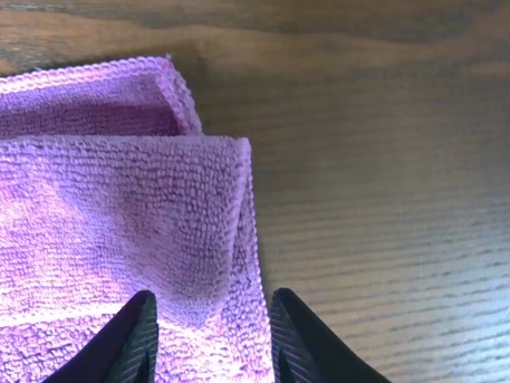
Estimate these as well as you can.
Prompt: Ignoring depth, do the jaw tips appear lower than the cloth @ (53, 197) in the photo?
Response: Yes.

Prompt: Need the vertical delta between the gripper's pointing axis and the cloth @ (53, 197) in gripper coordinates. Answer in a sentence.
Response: The tool-frame vertical offset from the gripper line to the cloth @ (53, 197) comes out to 2.3cm up.

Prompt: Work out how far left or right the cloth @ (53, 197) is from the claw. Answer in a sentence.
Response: The lateral offset of the cloth @ (53, 197) from the gripper fingertips is 4.6cm left.

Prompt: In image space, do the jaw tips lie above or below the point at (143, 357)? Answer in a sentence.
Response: The jaw tips appear above the point at (143, 357) in the photo.

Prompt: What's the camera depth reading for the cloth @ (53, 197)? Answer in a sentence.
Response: From the viewpoint of this photo, the cloth @ (53, 197) is 10.6cm away.

